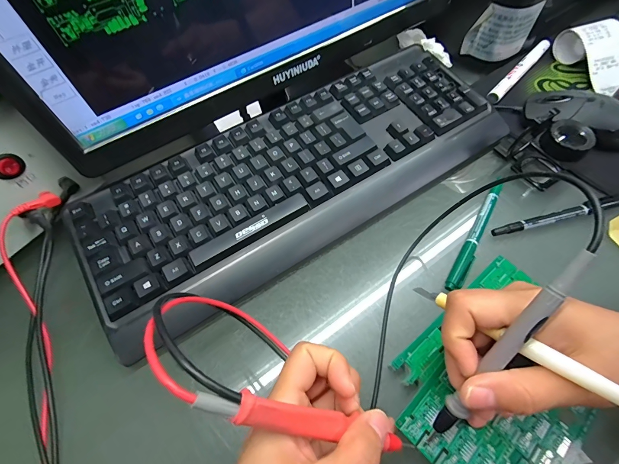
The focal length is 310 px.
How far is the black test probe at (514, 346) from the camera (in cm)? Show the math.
Edges: (588, 249), (437, 432)
Physical size ~ 12.9 cm
Apparent size = sqrt((588 - 437)**2 + (432 - 249)**2) = 237 px
Depth = focal length * physical size / apparent size = 310 * 12.9 / 237 = 16.9 cm
